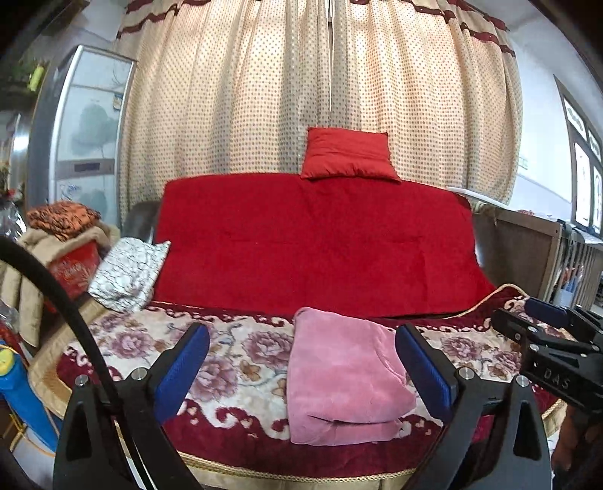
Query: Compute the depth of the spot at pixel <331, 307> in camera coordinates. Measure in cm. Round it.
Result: 72
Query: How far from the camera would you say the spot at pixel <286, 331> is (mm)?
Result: 593
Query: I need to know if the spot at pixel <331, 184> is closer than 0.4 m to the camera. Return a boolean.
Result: False
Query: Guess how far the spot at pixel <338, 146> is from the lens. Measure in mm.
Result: 916
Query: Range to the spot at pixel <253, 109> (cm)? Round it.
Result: 92
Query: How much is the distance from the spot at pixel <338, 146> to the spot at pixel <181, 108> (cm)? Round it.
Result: 83
